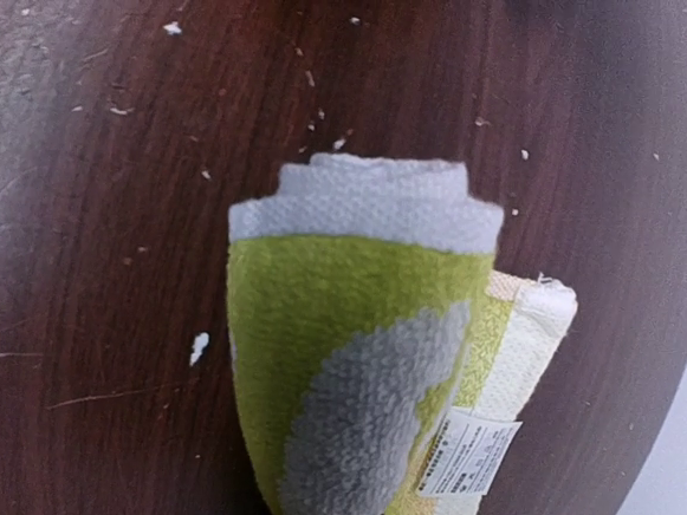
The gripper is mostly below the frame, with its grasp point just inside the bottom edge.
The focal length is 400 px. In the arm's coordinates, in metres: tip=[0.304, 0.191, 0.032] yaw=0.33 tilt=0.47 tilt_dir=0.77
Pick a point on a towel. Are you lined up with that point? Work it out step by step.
Towel: pixel (360, 268)
Where the gripper would land: (289, 450)
Gap right in the picture ≈ -0.005 m (measured parallel to the ground, though from here the point appears right of the landing spot)
Gap up in the picture ≈ 0.063 m
Picture right, in the arm's axes = (cos(yaw), sin(yaw)) = (cos(0.33), sin(0.33)) = (0.946, 0.324)
Picture up, in the arm's axes = (-sin(yaw), cos(yaw)) = (-0.324, 0.946)
Move = gap right · picture right + gap up · picture up = -0.005 · (0.946, 0.324) + 0.063 · (-0.324, 0.946) = (-0.025, 0.058) m
Goal = tip + move = (0.304, 0.191) + (-0.025, 0.058) = (0.279, 0.249) m
Length of the move = √((-0.025)² + 0.058²) = 0.063 m
Lined up (within 0.02 m)? 0.063 ≥ 0.02, so no
